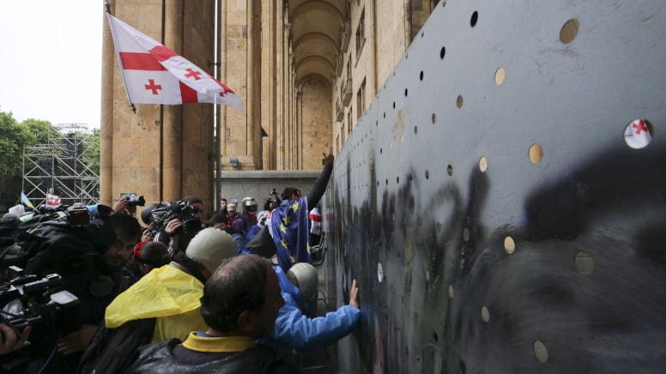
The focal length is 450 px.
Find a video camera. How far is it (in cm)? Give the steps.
Position in the image: (175, 213)
Edges: (151, 212), (200, 220)
Size in pixels = √((200 − 151)² + (220 − 212)²) = 50 px
True size ≈ 39.8 cm
Distance = focal length × true size ÷ size in pixels = 450 × 39.8 ÷ 50 = 358.2 cm
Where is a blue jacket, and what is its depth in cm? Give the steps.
Position in the image: (306, 326)
Edges: (277, 316), (351, 331)
Size in pixels = √((351 − 277)² + (331 − 316)²) = 76 px
True size ≈ 36.5 cm
Distance = focal length × true size ÷ size in pixels = 450 × 36.5 ÷ 76 = 216.1 cm
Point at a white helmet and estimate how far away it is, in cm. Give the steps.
Position in the image: (305, 280)
Edges: (300, 262), (311, 299)
Size in pixels = √((311 − 300)² + (299 − 262)²) = 39 px
True size ≈ 23.7 cm
Distance = focal length × true size ÷ size in pixels = 450 × 23.7 ÷ 39 = 273.5 cm
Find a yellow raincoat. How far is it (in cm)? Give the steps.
Position in the image: (160, 304)
Edges: (106, 307), (200, 302)
Size in pixels = √((200 − 106)² + (307 − 302)²) = 94 px
True size ≈ 39.1 cm
Distance = focal length × true size ÷ size in pixels = 450 × 39.1 ÷ 94 = 187.2 cm
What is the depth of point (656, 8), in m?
0.90
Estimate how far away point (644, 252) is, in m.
0.92
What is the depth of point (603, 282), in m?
0.96
